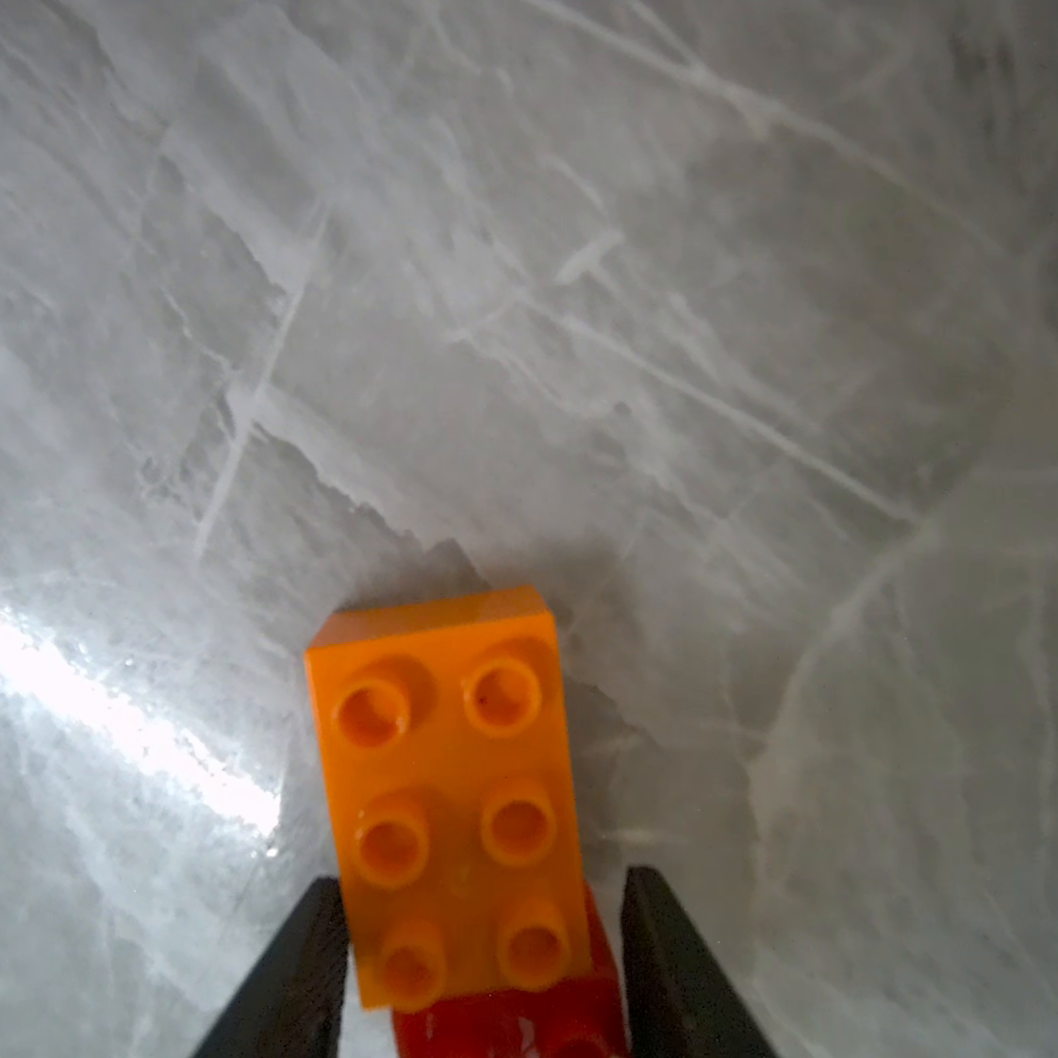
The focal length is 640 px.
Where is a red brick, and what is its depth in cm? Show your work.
Position in the image: (506, 1057)
Endpoints: (395, 1037), (620, 1000)
Size in pixels = √((620 − 395)² + (1037 − 1000)²) = 228 px
True size ≈ 3.1 cm
Depth = focal length × true size ÷ size in pixels = 640 × 3.1 ÷ 228 = 8.7 cm
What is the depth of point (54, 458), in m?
0.093
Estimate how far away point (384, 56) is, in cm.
8.8
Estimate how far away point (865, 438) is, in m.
0.098
